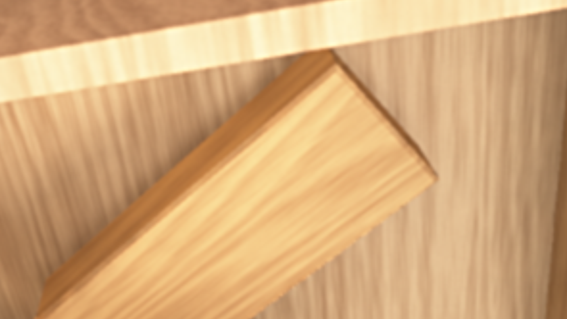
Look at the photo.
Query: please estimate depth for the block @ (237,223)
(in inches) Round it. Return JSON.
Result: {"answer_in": 6}
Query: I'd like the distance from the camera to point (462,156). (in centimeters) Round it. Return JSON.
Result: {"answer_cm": 17}
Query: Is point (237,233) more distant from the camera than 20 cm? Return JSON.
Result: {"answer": false}
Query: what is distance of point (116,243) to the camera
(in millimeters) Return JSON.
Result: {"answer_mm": 152}
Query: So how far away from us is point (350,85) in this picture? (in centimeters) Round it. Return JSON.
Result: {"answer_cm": 14}
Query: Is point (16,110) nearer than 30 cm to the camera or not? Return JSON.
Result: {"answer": true}
